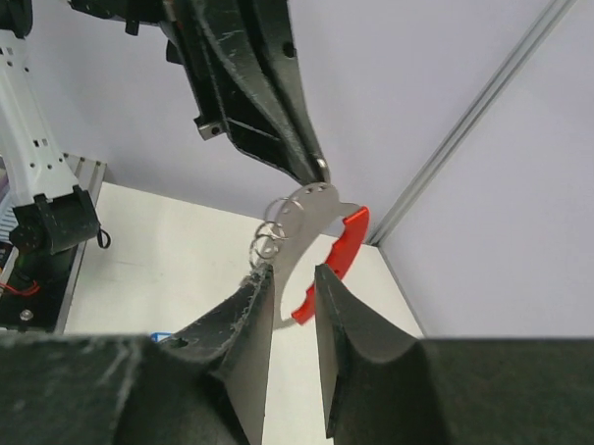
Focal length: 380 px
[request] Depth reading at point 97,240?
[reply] 63.7 cm.
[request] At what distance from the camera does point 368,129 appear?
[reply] 87.4 cm.
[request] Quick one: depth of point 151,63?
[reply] 68.4 cm.
